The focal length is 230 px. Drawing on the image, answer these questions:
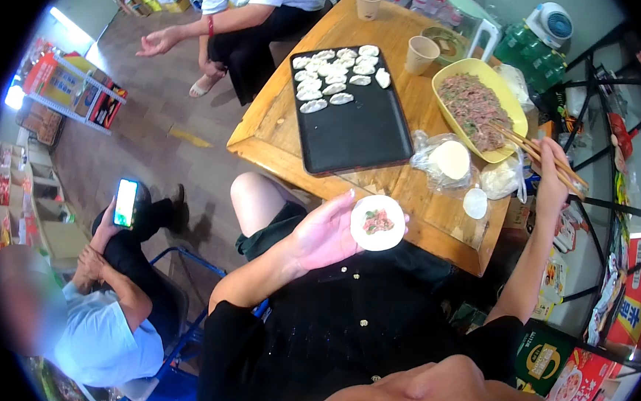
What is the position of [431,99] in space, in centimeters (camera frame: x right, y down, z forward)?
(26.3, -24.6, 46.0)

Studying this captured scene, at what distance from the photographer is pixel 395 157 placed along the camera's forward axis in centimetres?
44.2

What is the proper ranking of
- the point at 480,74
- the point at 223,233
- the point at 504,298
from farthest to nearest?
the point at 223,233
the point at 480,74
the point at 504,298

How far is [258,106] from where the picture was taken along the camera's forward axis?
0.481 m

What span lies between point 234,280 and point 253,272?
0.171ft

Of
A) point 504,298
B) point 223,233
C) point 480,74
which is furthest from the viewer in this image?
point 223,233

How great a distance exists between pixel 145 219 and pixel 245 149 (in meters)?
0.807

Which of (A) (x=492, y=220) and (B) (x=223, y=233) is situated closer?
(A) (x=492, y=220)

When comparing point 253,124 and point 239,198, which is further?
point 239,198

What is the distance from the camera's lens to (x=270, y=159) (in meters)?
0.463

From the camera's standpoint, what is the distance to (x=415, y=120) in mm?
456

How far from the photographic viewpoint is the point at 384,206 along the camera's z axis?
11.95 inches

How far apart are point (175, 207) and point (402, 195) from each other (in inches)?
45.60

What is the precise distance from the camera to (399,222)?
0.295 m

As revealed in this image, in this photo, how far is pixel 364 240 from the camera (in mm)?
301

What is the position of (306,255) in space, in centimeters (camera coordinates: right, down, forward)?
(-1.9, 7.2, 29.2)

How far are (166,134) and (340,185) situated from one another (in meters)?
1.370

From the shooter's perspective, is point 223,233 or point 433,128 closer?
point 433,128

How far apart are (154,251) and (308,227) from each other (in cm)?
128.3

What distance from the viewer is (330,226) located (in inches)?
11.45

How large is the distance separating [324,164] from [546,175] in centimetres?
40.2

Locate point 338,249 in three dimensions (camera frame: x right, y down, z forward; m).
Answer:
(0.024, 0.067, 0.306)

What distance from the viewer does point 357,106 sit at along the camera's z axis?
463 mm
